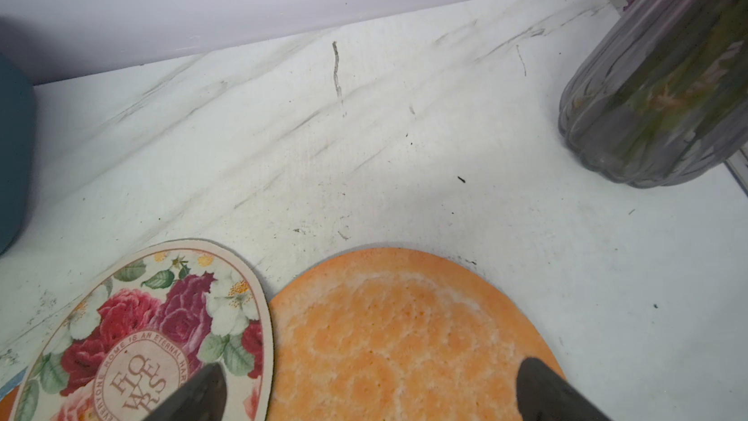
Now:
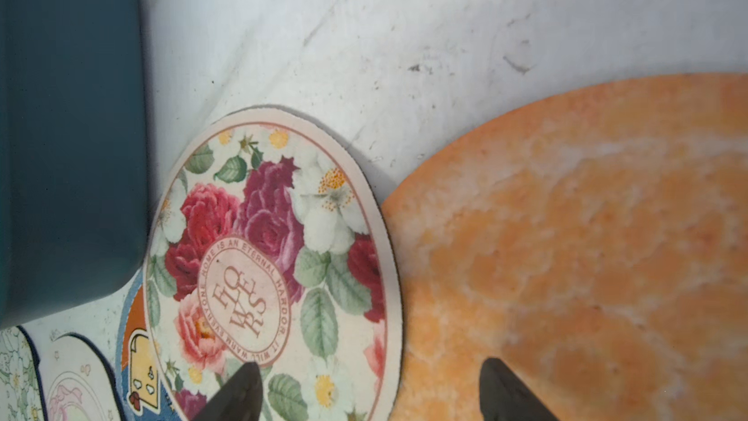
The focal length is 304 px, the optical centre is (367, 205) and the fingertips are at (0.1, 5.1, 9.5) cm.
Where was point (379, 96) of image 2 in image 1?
[275, 242]
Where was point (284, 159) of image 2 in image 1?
[206, 273]
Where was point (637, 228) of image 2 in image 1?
[385, 310]
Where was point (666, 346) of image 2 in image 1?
[397, 367]
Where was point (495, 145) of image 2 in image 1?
[331, 271]
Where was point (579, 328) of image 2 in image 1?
[364, 364]
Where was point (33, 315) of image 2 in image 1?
out of view
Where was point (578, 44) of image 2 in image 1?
[366, 231]
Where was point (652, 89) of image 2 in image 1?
[389, 251]
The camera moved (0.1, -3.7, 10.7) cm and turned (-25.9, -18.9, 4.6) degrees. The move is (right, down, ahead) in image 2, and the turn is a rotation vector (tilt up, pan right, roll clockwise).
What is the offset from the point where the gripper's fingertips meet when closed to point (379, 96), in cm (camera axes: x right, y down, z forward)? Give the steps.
In image 1: (275, 242)
Lens distortion: small
Corrected for the turn = (275, 242) rotated by (25.9, 18.9, -4.6) degrees = (375, 104)
Parallax in y = 104 − 96 = 8 px, too small to triangulate
Depth ≈ 13.4 cm
Right of the camera ≈ 0.5 cm
Down from the camera ≈ -4.5 cm
From the fingertips = (right, down, depth) − fingertips = (0.5, -4.5, 13.4) − (0.1, 5.1, 9.5) = (0.4, -9.6, 3.9) cm
Between the fingers? no
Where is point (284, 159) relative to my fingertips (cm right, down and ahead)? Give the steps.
In image 1: (206, 273)
Lens distortion: small
Corrected for the turn = (206, 273) rotated by (25.9, 18.9, -4.6) degrees = (320, 140)
Parallax in x = 320 − 284 = 36 px
Pixels from centre = 320 − 367 = -47 px
Depth = (focal length × move right − pixels from centre × move ahead) / parallax = (304 × 0.1 − (-47) × 10.7) / 36 = (30.4 − (-502.9)) / 36 = 533.3 / 36 = 14.8 cm
Right of the camera ≈ -4.1 cm
Down from the camera ≈ -2.1 cm
From the fingertips = (right, down, depth) − fingertips = (-4.1, -2.1, 14.8) − (0.1, 5.1, 9.5) = (-4.2, -7.2, 5.3) cm
Between the fingers? no
